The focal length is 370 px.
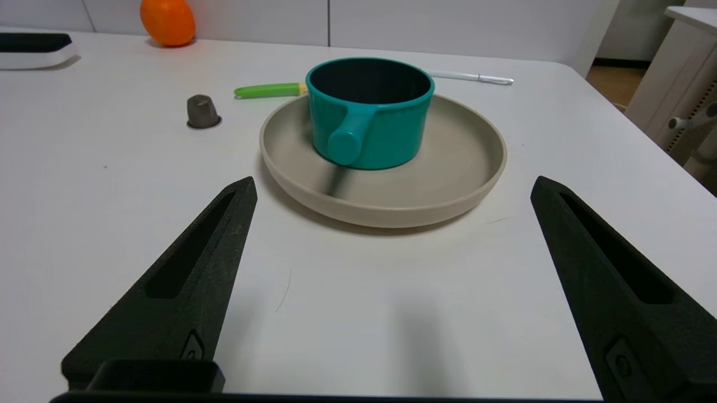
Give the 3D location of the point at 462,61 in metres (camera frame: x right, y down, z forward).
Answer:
(0.165, -0.236, 0.592)

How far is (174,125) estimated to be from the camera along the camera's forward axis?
1.249ft

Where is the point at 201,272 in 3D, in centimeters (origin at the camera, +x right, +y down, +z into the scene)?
(-3.8, 1.6, 8.6)

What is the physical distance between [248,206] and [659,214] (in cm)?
34.4

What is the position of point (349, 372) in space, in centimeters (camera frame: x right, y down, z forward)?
(-0.6, 8.6, 18.9)

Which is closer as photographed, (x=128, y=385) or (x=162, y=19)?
(x=128, y=385)

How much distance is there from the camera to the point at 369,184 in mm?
311

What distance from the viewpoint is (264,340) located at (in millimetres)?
201

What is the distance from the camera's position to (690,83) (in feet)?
3.591

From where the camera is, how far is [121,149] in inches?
13.42

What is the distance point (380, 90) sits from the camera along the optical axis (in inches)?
15.08

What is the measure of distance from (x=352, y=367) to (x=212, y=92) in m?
0.390

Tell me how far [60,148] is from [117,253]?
172 mm

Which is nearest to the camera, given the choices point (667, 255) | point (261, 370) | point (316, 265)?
point (261, 370)

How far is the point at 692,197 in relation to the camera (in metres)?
0.330

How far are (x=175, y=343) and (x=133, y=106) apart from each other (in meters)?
0.428

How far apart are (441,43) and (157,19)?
442mm

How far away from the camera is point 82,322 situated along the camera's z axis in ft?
0.664

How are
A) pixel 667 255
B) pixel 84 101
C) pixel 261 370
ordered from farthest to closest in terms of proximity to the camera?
pixel 84 101, pixel 667 255, pixel 261 370

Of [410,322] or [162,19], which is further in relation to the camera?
[162,19]

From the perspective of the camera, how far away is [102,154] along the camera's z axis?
33.3 centimetres

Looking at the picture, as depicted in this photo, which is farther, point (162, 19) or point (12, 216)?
point (162, 19)
